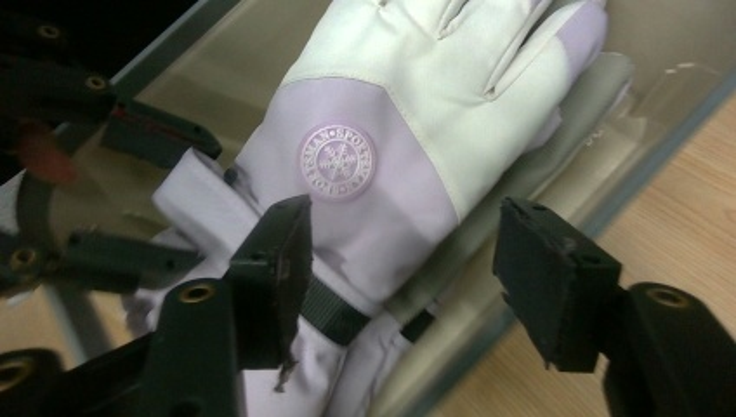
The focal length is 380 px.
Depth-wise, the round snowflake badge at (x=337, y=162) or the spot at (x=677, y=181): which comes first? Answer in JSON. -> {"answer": "round snowflake badge at (x=337, y=162)"}
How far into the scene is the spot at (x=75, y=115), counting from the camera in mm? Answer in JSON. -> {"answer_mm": 136}
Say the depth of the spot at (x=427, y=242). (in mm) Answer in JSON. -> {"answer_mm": 138}
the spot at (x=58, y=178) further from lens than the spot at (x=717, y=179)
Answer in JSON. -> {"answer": false}
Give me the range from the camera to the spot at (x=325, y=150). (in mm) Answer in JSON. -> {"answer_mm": 143}
